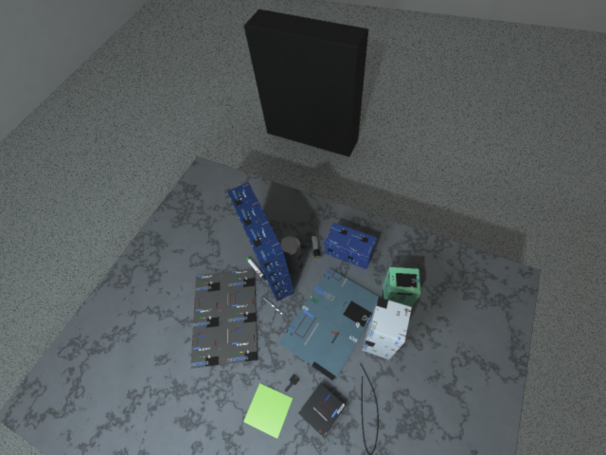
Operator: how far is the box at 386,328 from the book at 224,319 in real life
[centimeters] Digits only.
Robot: 44.0
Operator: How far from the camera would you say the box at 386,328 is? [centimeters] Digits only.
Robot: 66.1
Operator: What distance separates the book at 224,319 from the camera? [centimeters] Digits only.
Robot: 89.3
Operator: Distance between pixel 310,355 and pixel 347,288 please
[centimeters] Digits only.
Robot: 20.0
